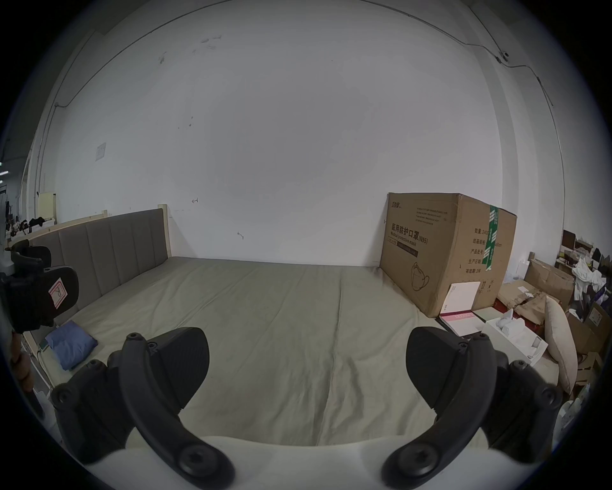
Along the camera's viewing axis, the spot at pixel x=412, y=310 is sixty-four centimetres out.
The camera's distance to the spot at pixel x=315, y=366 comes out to forty centimetres.
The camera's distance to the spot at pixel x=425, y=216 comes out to sixty-nine centimetres.
